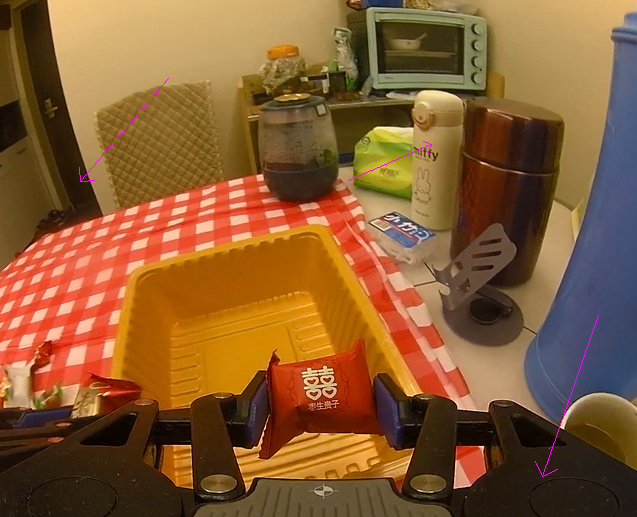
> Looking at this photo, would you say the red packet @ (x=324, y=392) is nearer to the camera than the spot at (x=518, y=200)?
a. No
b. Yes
b
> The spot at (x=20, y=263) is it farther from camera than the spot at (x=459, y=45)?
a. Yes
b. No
b
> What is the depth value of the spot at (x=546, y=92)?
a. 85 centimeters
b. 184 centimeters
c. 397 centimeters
a
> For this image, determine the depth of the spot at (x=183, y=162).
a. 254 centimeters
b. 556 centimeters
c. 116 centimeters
c
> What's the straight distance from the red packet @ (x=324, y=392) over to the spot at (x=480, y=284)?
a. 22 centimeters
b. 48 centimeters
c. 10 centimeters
a
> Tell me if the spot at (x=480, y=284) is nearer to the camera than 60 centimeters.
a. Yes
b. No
a
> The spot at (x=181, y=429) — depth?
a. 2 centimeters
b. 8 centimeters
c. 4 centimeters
b
